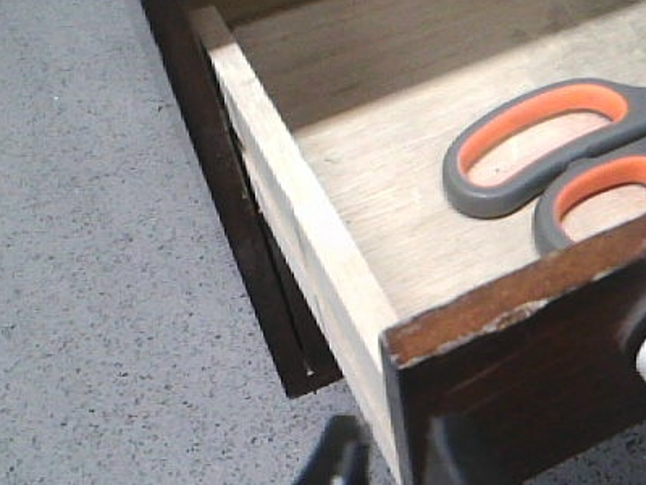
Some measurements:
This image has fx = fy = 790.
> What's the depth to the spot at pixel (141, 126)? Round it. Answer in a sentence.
The camera is separated from the spot at pixel (141, 126) by 52 centimeters.
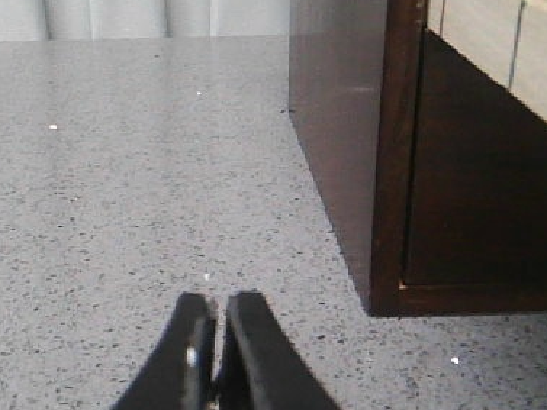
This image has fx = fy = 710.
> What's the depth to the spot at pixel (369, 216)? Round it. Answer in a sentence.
The camera is separated from the spot at pixel (369, 216) by 28 centimeters.
